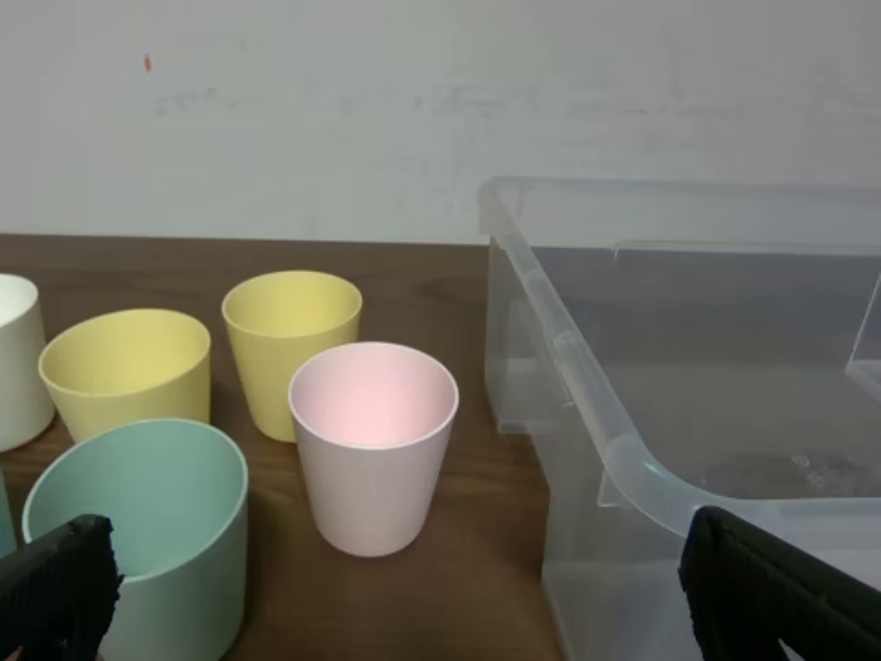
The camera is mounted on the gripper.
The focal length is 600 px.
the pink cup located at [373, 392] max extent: 10.0 cm
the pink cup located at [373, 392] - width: 6.6 cm
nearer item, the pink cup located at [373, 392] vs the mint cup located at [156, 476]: The mint cup
